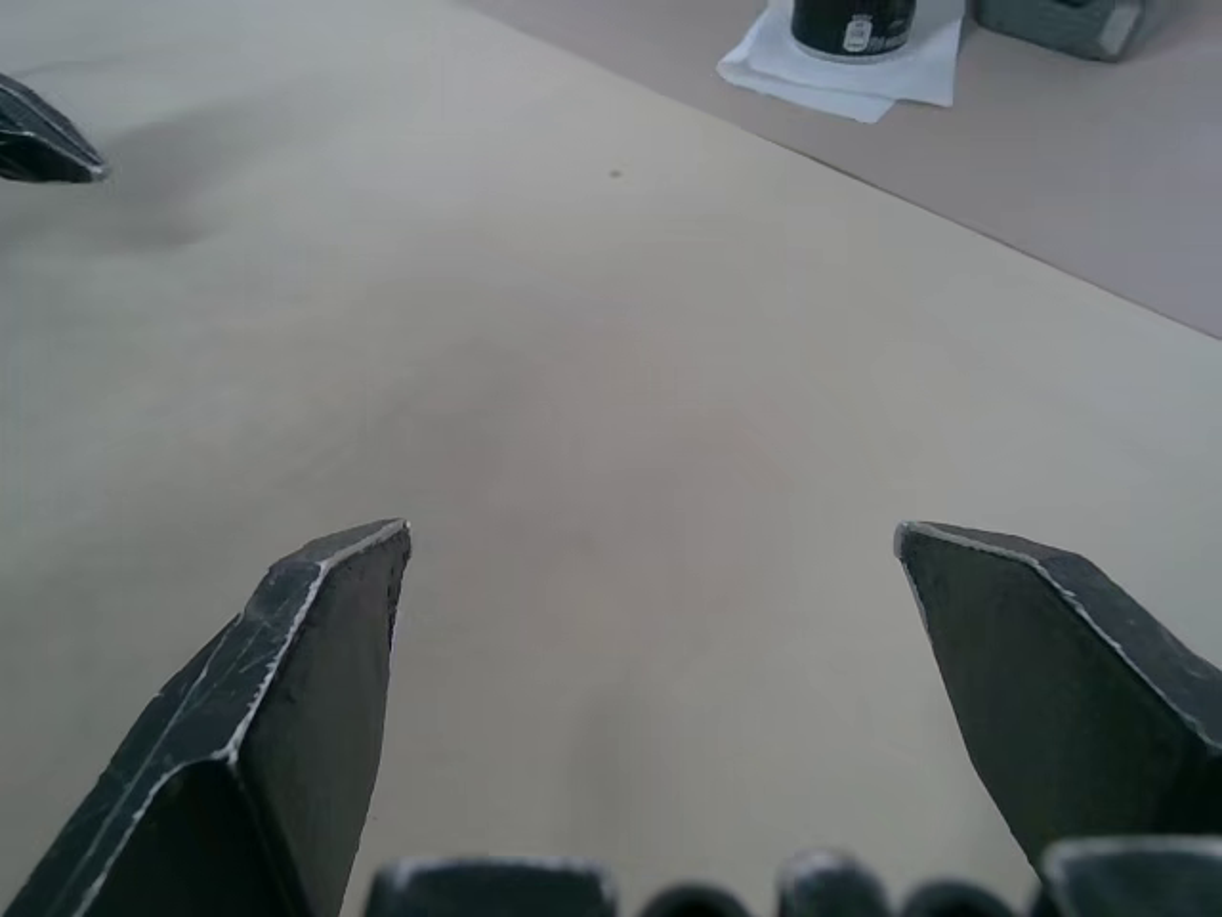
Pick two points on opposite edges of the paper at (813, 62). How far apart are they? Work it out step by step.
Real span ≈ 9.3 cm
Endpoints: (720, 62), (955, 62)
Span in the image = 955 − 720 = 235 px
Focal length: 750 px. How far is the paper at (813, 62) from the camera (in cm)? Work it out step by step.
Depth = focal length × real span ÷ span in the image = 750 × 9.3 ÷ 235 = 29.7 cm
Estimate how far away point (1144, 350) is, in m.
0.197
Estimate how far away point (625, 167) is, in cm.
25.7
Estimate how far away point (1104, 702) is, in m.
0.064
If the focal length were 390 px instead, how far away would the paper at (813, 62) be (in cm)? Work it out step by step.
Depth = focal length × real span ÷ span in the image = 390 × 9.3 ÷ 235 = 15.4 cm
